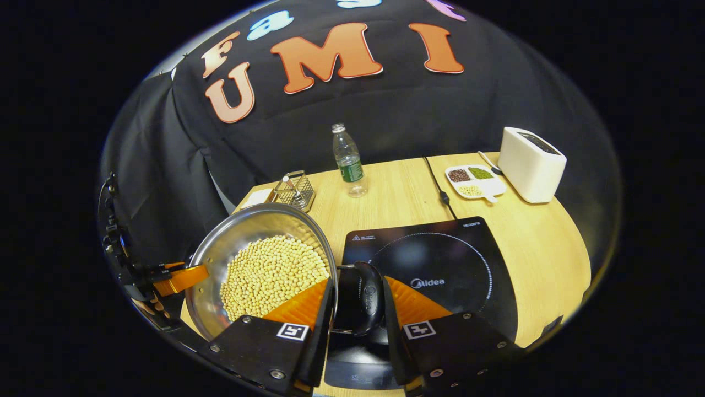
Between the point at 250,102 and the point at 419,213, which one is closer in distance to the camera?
the point at 419,213

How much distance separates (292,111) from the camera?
0.554 m

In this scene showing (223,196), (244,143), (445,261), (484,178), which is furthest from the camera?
(223,196)

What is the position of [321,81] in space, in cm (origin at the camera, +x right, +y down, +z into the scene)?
(-10.9, -47.8, 47.1)

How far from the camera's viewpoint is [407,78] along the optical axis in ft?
1.415

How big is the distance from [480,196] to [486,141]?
0.418 meters

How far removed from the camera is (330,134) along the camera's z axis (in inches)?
24.45

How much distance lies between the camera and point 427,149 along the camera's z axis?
0.619 metres

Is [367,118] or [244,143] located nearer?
[367,118]

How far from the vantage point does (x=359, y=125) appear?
59.0cm

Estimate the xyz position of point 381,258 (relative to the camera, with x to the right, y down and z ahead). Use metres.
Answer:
(0.045, 0.100, 0.266)

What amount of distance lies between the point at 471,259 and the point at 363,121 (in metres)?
0.583

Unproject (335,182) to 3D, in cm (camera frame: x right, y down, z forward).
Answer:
(-6.2, -7.8, 59.9)

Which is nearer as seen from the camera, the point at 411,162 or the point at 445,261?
the point at 445,261

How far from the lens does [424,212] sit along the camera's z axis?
37.9 centimetres

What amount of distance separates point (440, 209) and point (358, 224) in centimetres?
19.6

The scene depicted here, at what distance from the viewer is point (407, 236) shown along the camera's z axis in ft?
0.940

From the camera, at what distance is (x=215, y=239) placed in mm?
232

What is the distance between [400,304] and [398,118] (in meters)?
0.631

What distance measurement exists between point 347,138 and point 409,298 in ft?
1.290

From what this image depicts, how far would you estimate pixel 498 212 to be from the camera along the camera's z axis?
301 mm

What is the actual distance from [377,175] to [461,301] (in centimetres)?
48.0

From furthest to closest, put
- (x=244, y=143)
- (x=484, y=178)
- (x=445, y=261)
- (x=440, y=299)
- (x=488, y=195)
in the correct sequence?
(x=244, y=143), (x=484, y=178), (x=488, y=195), (x=445, y=261), (x=440, y=299)
